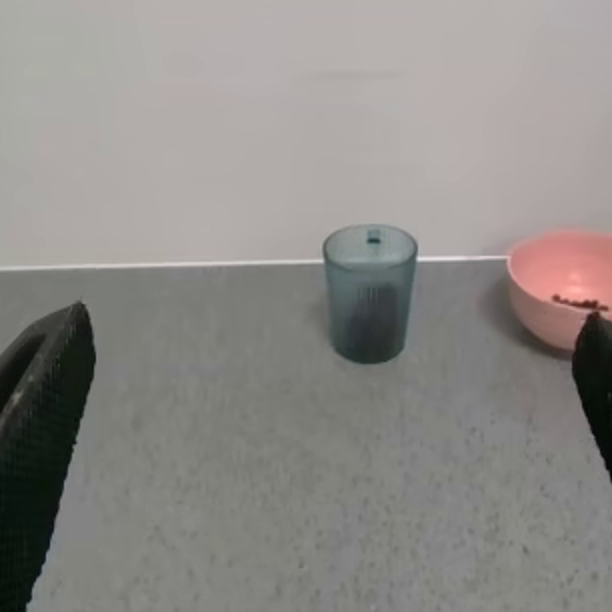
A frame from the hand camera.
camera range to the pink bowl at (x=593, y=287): 64.1 cm
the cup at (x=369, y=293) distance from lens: 57.1 cm
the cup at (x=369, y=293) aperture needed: 7.7 cm
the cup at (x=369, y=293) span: 13.1 cm
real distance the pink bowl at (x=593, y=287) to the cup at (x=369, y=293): 24.4 cm
